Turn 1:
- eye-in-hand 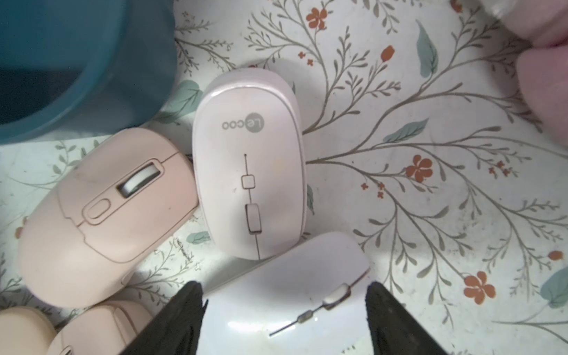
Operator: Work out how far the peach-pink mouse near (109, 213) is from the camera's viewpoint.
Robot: 112 mm.
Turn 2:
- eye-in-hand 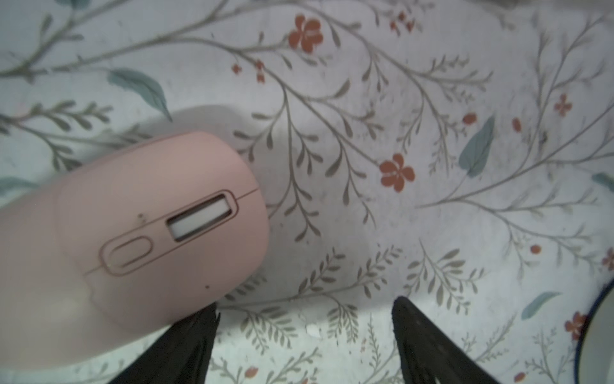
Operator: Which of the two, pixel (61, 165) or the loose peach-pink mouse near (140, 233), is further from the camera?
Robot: Pixel (61, 165).
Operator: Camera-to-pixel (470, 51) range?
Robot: 113 mm.
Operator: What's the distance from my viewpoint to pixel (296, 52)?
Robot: 99 mm.
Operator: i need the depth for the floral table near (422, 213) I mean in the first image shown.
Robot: 145 mm.
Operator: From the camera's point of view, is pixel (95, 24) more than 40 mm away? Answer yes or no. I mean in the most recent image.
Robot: Yes.
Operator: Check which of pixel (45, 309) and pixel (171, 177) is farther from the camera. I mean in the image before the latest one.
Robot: Pixel (45, 309).
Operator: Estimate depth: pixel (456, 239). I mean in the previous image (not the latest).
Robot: 145 mm.
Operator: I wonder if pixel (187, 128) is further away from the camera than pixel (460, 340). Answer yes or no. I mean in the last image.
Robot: No.
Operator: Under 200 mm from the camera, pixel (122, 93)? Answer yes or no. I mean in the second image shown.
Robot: Yes.
